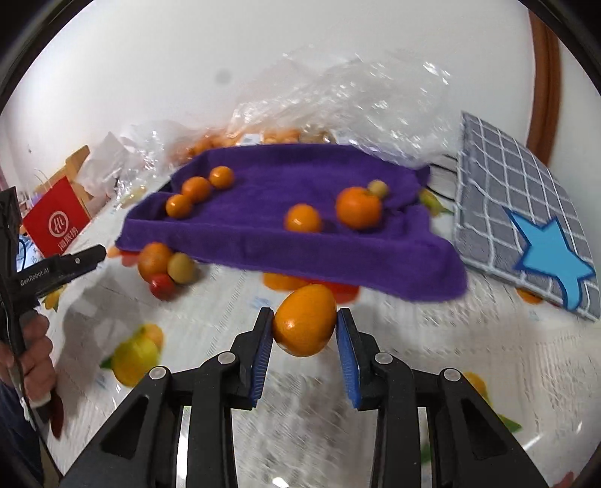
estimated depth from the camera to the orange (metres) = 0.105
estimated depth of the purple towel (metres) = 0.176
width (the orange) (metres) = 0.031
